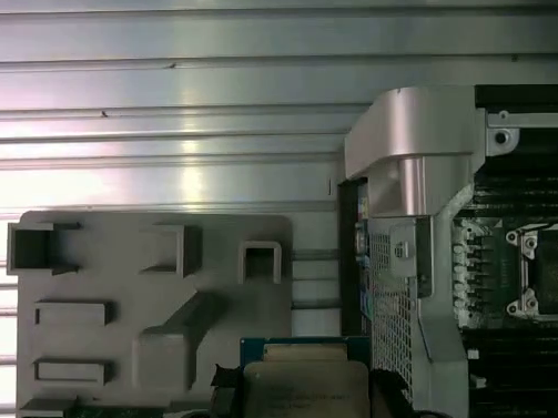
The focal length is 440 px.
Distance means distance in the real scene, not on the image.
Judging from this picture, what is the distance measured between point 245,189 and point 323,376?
0.225 metres

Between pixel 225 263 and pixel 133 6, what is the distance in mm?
223

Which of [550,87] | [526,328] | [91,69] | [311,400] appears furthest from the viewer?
[91,69]

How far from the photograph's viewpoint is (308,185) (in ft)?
1.173

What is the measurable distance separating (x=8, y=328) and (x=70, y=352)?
2.23 inches

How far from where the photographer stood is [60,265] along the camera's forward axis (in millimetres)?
337

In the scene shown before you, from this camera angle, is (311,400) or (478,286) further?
(478,286)

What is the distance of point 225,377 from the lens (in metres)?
0.145

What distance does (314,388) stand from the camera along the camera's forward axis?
147mm

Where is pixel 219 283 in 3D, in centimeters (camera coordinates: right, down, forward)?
(-4.8, 5.9, 34.9)

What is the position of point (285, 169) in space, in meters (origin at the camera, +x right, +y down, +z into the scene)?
(0.005, -0.032, 0.357)

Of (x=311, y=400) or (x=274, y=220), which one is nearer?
(x=311, y=400)

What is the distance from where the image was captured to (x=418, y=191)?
195 mm

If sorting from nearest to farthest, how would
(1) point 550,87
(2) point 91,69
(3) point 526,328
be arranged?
(1) point 550,87
(3) point 526,328
(2) point 91,69

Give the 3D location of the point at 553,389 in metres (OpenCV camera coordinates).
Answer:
(0.214, 0.141, 0.335)

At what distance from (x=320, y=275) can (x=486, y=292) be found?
0.422 feet

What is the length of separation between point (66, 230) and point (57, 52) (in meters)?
0.145

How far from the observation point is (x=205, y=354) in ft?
1.140

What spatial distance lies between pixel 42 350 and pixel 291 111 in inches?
10.88

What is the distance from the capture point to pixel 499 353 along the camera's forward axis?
1.100 ft

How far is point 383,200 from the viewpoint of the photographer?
0.873 feet

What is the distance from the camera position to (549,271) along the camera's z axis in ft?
1.101
